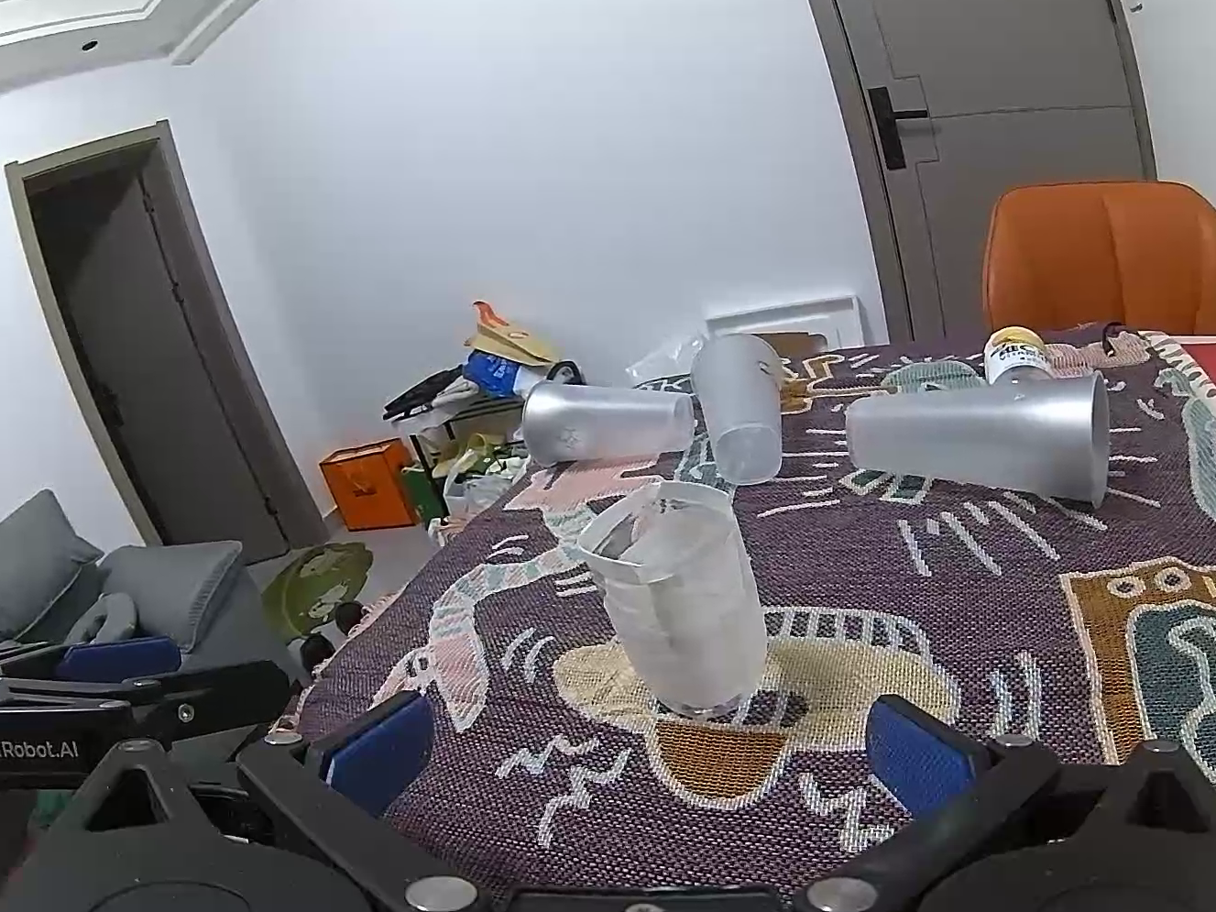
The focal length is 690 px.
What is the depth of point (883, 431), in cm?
45.3
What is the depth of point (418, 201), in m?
2.04
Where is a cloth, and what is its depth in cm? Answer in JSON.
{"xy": [1191, 613], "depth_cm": 26.2}
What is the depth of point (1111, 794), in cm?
6.7
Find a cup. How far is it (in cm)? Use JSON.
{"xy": [739, 373], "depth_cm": 56.1}
